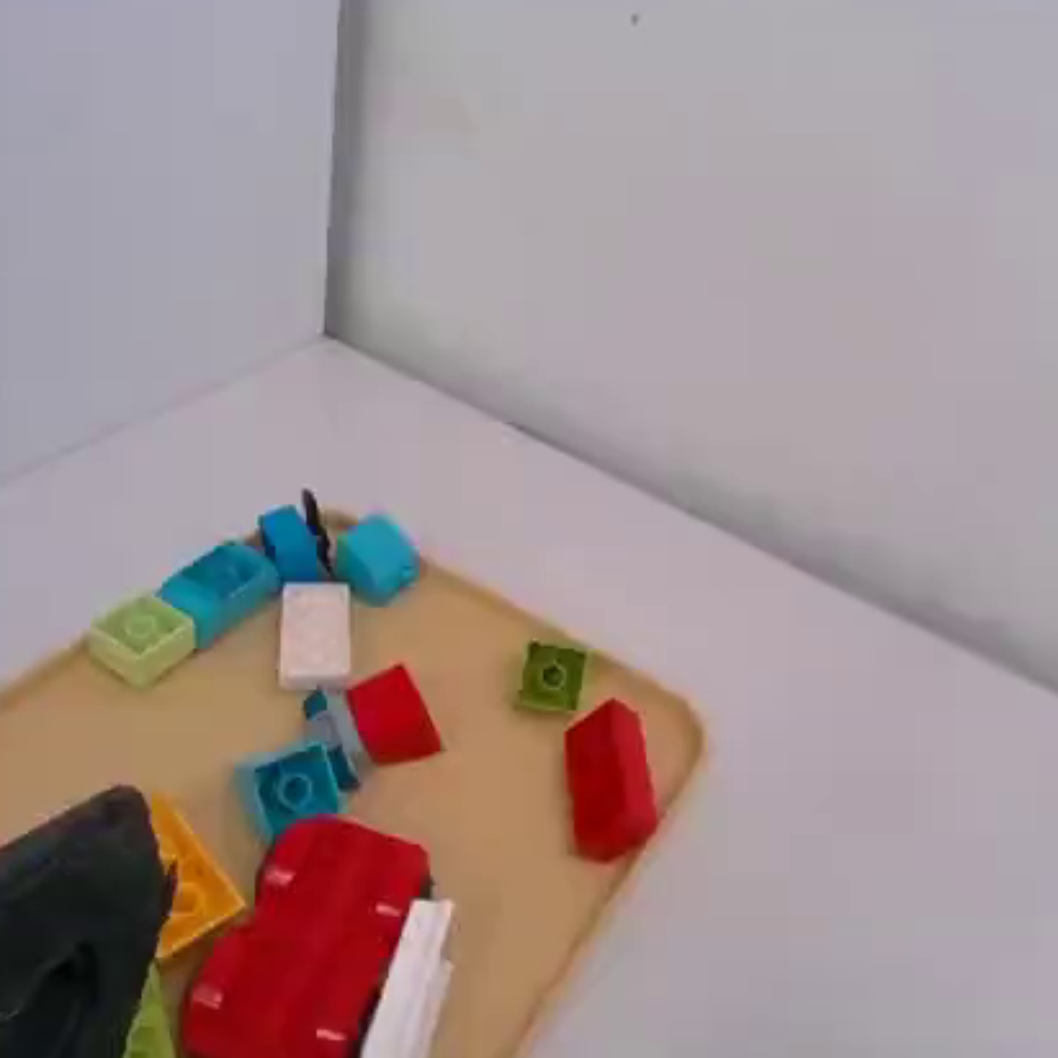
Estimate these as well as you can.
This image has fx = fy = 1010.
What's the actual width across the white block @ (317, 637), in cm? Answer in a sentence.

The white block @ (317, 637) is roughly 3.4 cm across.

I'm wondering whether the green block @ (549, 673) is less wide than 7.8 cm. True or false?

True.

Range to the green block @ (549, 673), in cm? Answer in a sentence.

The distance between the camera and the green block @ (549, 673) comes out to 49.8 cm.

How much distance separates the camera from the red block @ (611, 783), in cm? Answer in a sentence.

The red block @ (611, 783) appears at a camera distance of 43.6 cm.

